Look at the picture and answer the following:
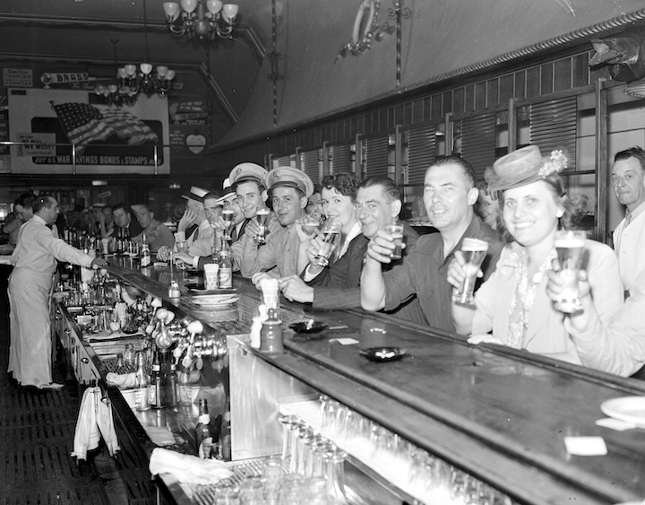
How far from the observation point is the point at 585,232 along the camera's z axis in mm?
1586

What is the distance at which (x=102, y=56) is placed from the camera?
1620cm

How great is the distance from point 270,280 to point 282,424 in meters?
0.49

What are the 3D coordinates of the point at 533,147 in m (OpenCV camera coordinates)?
(0.67, -0.33, 2.26)

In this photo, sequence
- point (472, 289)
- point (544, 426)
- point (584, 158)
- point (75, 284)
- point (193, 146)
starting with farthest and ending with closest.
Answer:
point (193, 146) → point (75, 284) → point (584, 158) → point (472, 289) → point (544, 426)

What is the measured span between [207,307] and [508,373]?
1929 mm

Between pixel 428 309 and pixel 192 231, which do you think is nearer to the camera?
pixel 428 309

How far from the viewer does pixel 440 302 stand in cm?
297

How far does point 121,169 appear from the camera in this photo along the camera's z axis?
1725 cm

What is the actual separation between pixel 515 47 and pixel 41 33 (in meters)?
11.5

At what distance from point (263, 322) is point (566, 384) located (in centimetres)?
97

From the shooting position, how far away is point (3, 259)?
31.6 ft

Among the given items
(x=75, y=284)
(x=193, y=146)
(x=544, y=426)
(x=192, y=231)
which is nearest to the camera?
(x=544, y=426)

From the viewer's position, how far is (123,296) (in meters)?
6.02

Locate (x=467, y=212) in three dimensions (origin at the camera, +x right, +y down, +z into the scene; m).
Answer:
(0.61, -0.17, 2.96)

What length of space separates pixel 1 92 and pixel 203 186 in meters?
5.04

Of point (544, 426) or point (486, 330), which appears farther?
point (486, 330)

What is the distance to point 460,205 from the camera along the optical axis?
294cm

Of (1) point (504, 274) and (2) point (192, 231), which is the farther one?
(2) point (192, 231)

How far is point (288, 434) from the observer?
7.45 feet

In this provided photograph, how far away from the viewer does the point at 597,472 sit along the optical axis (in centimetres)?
105

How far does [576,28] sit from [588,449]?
4.34 meters

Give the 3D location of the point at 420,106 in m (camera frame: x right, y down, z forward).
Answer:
(1.05, -1.56, 7.55)
